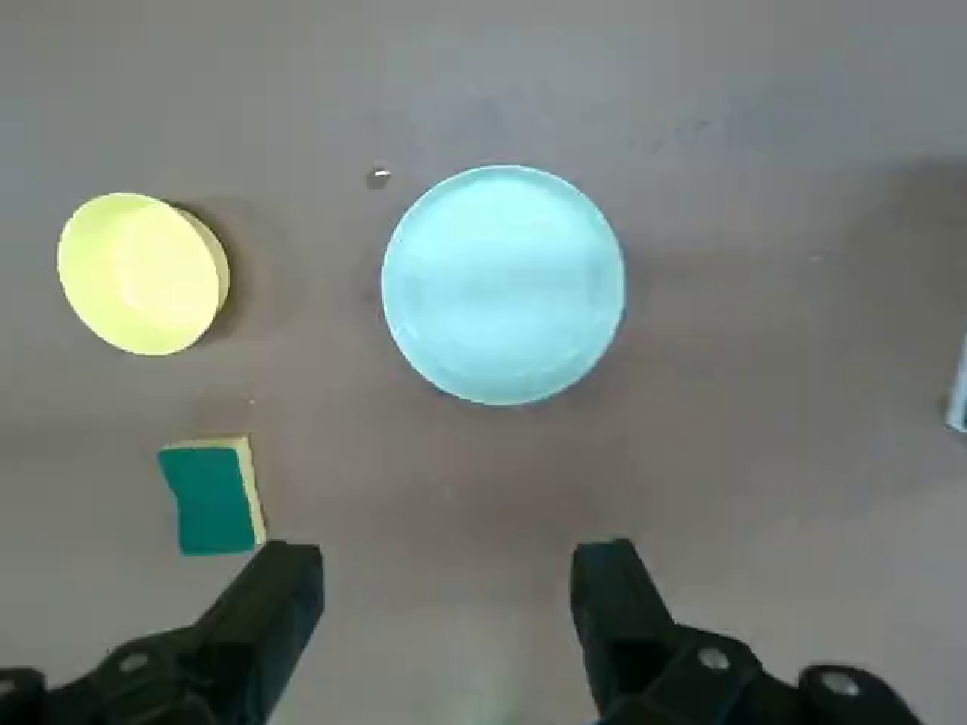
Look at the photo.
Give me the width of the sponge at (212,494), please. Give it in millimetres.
71 mm.
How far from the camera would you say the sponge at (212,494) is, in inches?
19.7 in.
